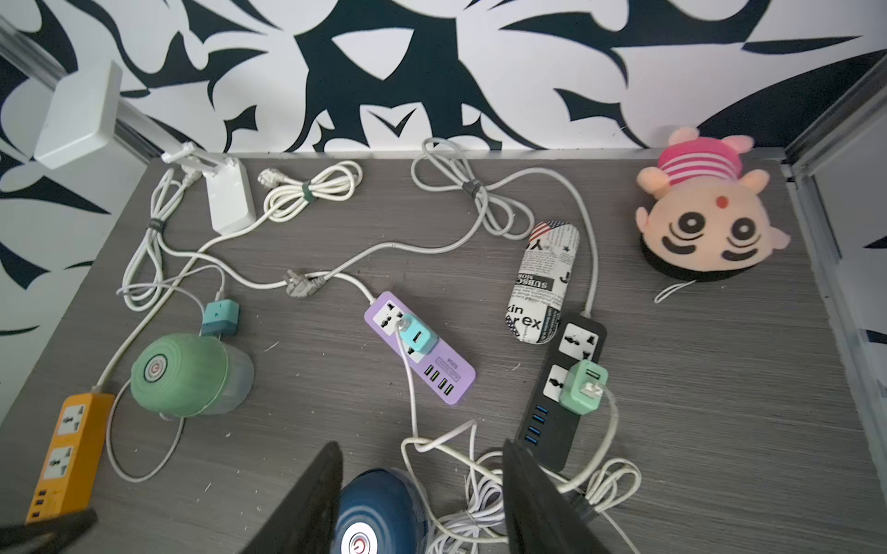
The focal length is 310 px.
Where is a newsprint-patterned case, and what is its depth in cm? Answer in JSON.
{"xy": [544, 283], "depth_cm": 37.4}
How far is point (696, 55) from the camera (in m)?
0.381
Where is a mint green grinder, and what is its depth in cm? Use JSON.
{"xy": [181, 373], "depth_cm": 33.3}
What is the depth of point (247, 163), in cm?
60.5
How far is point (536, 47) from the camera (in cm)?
39.8
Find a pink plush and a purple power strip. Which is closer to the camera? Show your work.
Pink plush: pixel (706, 231), depth ~ 32.2 cm
Purple power strip: pixel (447, 366), depth ~ 36.3 cm
Compare the depths: 32.2 < 36.3
Closer: pink plush
